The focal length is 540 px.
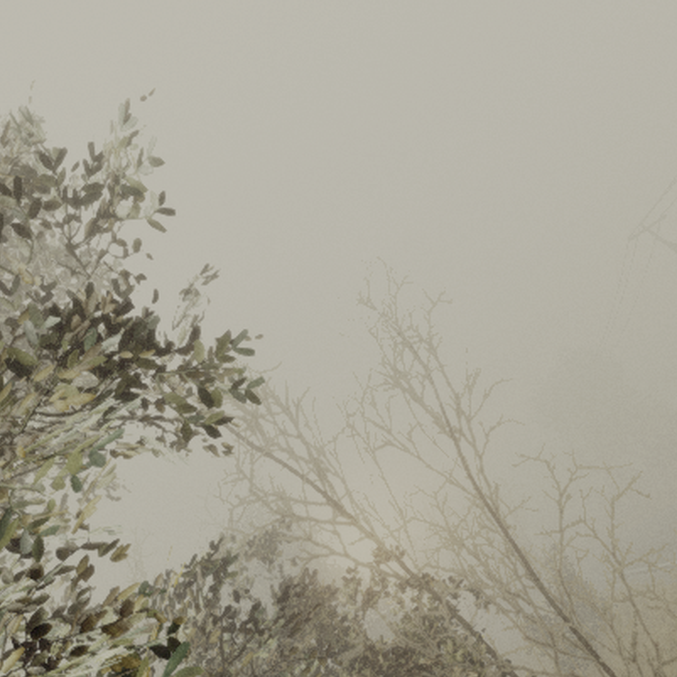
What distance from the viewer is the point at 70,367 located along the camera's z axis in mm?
2848

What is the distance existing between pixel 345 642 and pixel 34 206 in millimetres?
8380

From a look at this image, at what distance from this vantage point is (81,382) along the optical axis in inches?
351

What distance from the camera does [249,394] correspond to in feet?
12.0

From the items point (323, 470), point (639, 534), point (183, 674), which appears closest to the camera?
point (183, 674)

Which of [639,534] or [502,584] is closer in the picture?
[502,584]

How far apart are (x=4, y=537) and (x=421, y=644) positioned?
8.35m

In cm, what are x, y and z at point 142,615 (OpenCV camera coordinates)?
(-95, 130, 278)

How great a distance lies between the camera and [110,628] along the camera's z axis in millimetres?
2387

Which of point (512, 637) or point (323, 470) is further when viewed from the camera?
point (512, 637)

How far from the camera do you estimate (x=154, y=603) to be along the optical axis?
720cm

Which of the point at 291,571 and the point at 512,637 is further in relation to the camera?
the point at 512,637

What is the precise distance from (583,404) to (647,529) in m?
16.9

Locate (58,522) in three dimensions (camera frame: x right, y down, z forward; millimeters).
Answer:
(-1375, 870, 2747)

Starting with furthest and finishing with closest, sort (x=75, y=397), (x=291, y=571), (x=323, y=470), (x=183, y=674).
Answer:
(x=291, y=571) → (x=323, y=470) → (x=75, y=397) → (x=183, y=674)

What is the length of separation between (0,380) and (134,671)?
61.7 inches

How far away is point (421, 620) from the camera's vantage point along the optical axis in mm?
8941

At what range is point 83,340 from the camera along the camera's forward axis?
2970 mm

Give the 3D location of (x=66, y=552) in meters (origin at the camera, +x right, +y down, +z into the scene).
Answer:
(-1.71, 1.30, 3.54)

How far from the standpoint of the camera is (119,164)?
305 centimetres
